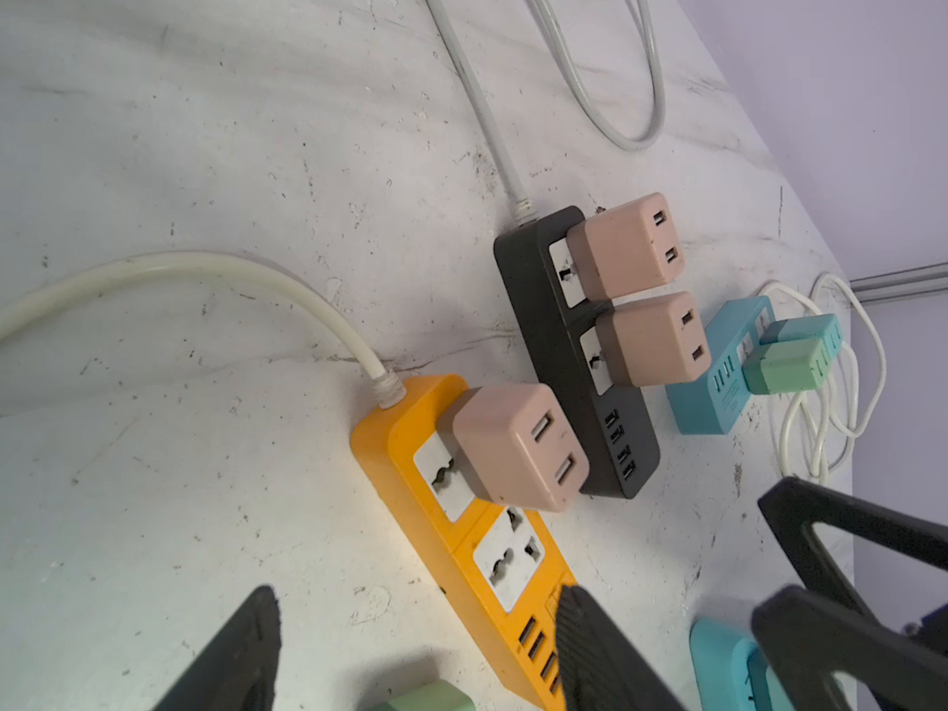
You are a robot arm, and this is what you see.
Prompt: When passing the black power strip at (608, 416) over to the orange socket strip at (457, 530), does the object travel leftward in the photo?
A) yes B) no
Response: A) yes

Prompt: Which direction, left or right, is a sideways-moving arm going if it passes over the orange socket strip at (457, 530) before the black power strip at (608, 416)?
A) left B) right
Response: B) right

